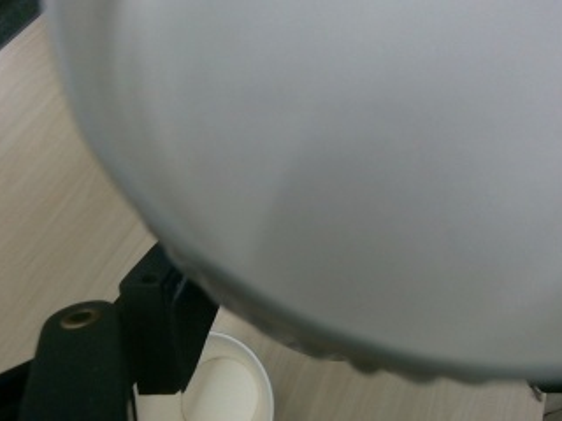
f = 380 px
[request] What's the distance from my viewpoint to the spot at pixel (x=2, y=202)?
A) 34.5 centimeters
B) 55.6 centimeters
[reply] A)
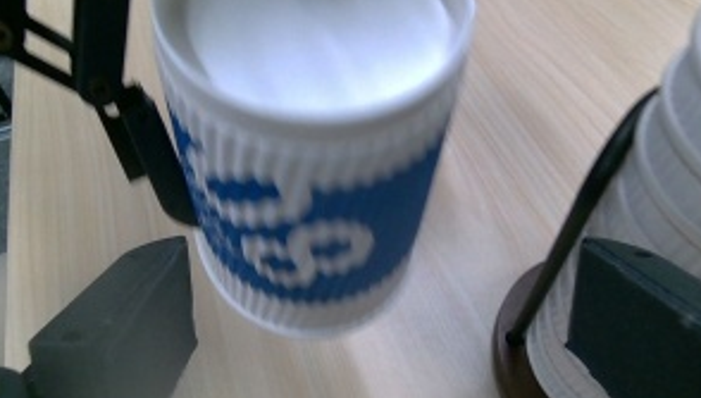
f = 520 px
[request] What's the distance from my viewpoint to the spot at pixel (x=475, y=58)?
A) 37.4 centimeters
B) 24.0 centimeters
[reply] A)
